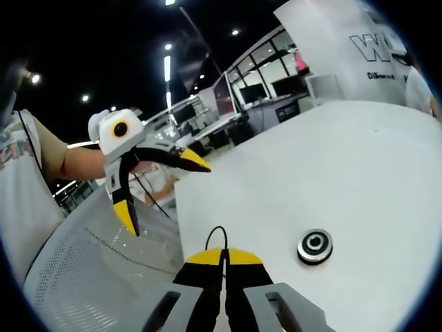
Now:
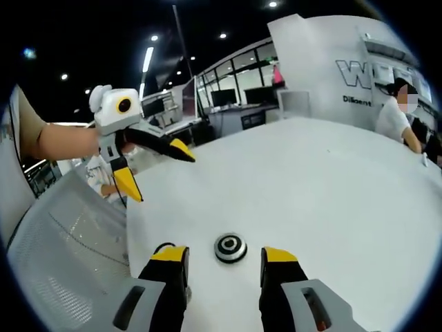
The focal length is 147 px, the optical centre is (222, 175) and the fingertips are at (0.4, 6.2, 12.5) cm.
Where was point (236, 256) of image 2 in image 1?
[323, 256]
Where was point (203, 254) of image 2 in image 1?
[282, 259]
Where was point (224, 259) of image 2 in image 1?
[309, 261]
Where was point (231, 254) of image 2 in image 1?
[317, 255]
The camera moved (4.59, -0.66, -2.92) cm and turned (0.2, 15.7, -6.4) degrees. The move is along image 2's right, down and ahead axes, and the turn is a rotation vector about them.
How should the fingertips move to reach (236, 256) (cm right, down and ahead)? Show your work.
Same point in image 1: (323, 256)
Lens distortion: too large to triangulate
Estimated depth ≈ 15.8 cm
Right of the camera ≈ 1.7 cm
Down from the camera ≈ 9.8 cm
Offset = (right, down, depth) - fingertips = (1.7, 9.8, 15.8) - (0.4, 6.2, 12.5) = (1.3, 3.6, 3.3) cm
Between the fingers? no
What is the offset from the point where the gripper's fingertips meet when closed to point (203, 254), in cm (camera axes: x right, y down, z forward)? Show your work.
Same point in image 1: (282, 259)
Lens distortion: too large to triangulate
Estimated depth ≈ 18.5 cm
Right of the camera ≈ -2.8 cm
Down from the camera ≈ 11.3 cm
Offset = (right, down, depth) - fingertips = (-2.8, 11.3, 18.5) - (0.4, 6.2, 12.5) = (-3.2, 5.1, 6.0) cm
Between the fingers? no
